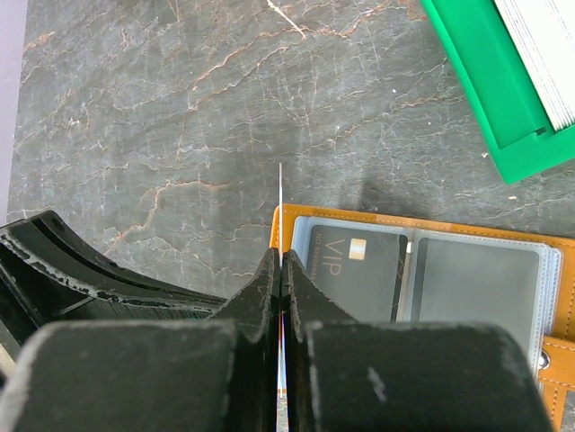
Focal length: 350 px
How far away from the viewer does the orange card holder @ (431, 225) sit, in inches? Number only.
7.7

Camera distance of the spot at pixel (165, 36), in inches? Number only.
12.1

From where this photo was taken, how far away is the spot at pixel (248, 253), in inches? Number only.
10.1

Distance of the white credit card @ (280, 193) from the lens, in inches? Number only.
9.6

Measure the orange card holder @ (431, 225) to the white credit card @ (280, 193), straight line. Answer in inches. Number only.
3.9

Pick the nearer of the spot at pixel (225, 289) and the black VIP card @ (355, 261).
black VIP card @ (355, 261)

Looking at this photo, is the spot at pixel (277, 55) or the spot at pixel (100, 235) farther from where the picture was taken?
spot at pixel (100, 235)

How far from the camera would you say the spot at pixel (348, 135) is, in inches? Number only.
8.7

